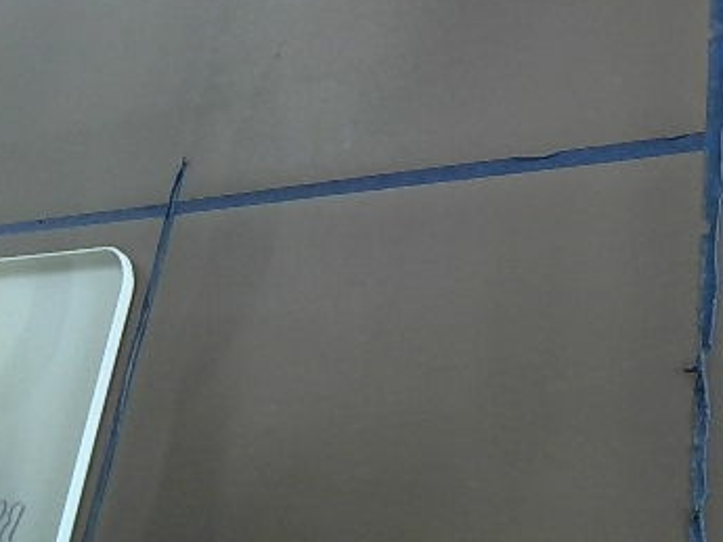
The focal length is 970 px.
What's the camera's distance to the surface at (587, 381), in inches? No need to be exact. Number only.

18

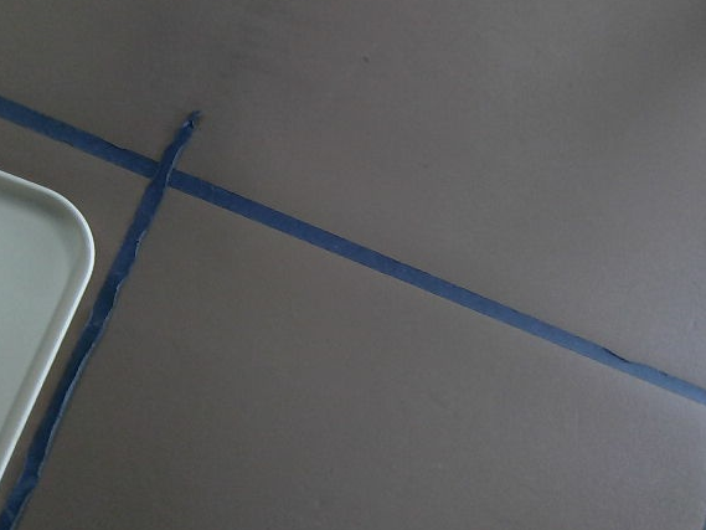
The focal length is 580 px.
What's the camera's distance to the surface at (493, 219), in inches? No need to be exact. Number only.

14

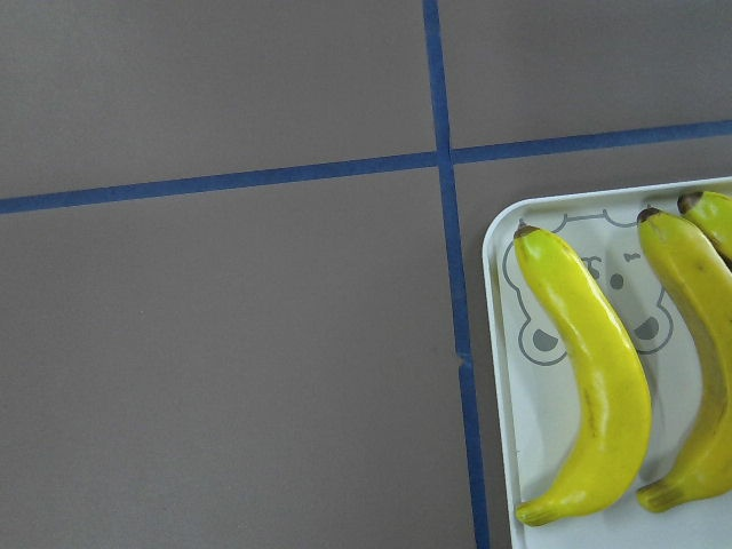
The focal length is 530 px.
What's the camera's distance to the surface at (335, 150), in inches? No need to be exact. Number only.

14

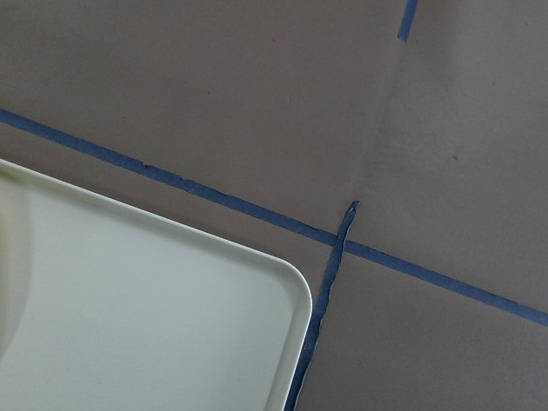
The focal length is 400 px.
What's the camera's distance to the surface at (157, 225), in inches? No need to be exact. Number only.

12

